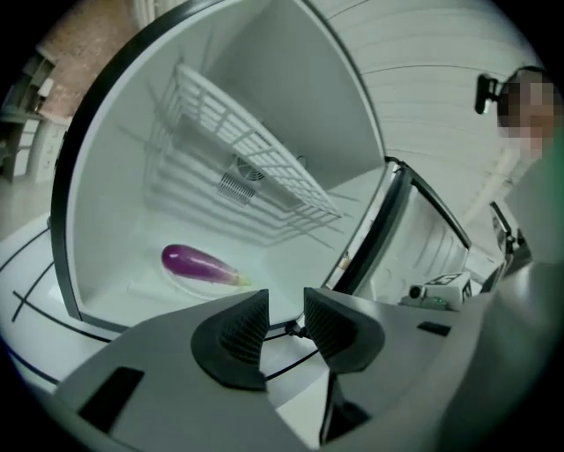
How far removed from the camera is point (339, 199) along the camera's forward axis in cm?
32.5

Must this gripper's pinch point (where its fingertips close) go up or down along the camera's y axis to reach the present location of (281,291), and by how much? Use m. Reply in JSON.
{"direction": "down", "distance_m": 0.130}

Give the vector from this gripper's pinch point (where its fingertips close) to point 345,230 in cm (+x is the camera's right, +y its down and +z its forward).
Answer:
(13.5, -4.2, 18.4)

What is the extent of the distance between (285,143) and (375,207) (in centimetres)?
28.8

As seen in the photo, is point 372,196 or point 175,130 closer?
point 175,130

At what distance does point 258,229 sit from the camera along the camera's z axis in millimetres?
402

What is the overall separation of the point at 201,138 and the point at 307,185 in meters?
0.247

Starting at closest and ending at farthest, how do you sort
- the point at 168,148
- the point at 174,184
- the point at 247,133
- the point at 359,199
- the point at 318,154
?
the point at 247,133
the point at 168,148
the point at 174,184
the point at 359,199
the point at 318,154

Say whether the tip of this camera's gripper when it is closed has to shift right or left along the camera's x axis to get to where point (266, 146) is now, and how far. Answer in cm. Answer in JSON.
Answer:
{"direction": "left", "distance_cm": 3.2}

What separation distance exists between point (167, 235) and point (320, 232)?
37.5 cm

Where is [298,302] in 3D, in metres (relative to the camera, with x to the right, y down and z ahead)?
(0.037, 0.193, 0.308)

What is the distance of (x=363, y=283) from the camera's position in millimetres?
248

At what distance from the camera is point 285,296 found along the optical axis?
33.4cm

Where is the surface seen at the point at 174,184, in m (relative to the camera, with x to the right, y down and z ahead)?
(-0.236, -0.088, 0.234)

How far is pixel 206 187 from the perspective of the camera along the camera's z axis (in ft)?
0.908

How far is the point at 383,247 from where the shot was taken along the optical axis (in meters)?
0.240

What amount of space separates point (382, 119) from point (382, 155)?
7.305ft

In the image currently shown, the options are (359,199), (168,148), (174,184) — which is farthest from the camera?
(359,199)

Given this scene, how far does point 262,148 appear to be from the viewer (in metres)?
0.185

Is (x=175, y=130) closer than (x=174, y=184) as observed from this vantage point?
Yes

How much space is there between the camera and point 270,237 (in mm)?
437

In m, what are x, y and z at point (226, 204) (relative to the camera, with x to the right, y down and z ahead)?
(-0.145, -0.054, 0.318)

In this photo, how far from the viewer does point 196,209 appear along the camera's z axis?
0.281 meters

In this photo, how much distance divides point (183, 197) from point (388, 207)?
1.479 feet

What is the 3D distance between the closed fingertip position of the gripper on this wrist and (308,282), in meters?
0.230

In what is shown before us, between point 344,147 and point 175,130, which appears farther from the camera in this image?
point 344,147

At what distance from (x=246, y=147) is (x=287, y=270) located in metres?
0.319
